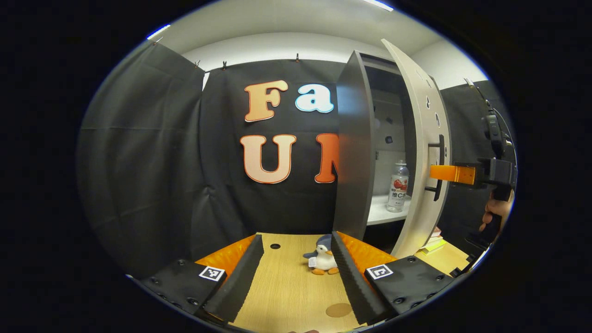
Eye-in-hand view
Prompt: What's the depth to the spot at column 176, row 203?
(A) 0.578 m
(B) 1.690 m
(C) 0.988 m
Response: A

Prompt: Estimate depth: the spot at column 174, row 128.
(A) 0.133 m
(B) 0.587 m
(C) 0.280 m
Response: B

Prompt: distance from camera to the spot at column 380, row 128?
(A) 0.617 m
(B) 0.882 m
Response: A

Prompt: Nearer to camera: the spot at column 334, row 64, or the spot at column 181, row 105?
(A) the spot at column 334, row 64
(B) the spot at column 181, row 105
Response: B

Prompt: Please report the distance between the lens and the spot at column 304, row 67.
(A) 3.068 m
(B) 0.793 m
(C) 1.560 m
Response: B

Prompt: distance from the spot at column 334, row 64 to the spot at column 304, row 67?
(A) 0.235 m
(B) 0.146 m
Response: A

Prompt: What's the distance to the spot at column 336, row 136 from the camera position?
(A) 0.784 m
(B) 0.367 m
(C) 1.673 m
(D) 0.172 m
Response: A

